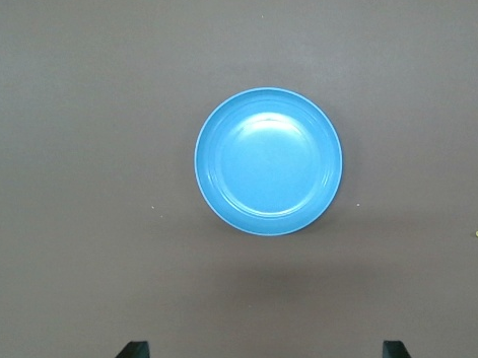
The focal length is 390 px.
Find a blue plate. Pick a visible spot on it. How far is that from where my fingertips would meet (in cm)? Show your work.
Where the fingertips would meet: pixel (267, 349), depth ≈ 16.4 cm
Blue plate: pixel (268, 162), depth ≈ 54.3 cm
Forward = object depth − fingertip depth = 54.3 − 16.4 = 37.9 cm
Right of the fingertips ≈ -2.3 cm
Down from the fingertips ≈ -11.5 cm
Straight-line distance = √(forward² + right² + down²) = √(37.9² + (-2.3)² + (-11.5)²) = 39.7 cm
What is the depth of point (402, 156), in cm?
54.2
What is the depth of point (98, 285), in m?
0.586
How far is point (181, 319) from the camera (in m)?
0.591
